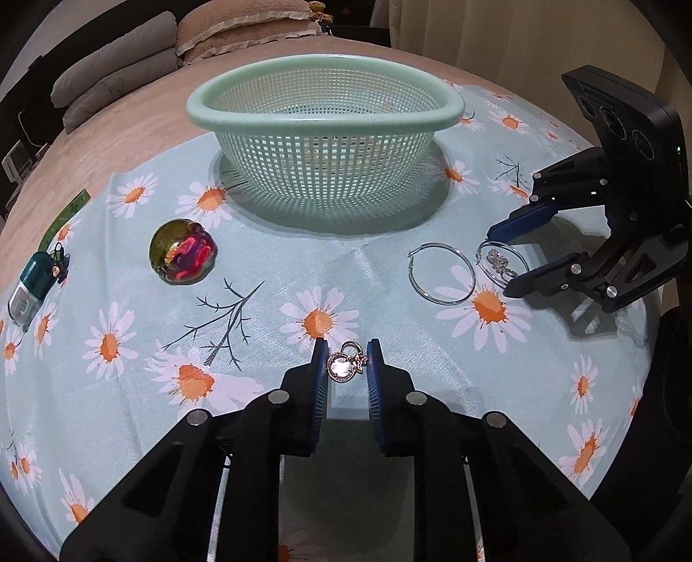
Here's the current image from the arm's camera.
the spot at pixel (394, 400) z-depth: 8.1cm
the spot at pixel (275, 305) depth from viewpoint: 13.8cm
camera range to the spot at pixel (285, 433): 6.8cm
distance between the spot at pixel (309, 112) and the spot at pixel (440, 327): 26.2cm
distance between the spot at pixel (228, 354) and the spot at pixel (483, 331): 13.8cm
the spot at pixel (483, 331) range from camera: 13.4cm
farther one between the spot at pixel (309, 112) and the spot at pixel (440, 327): The spot at pixel (309, 112)
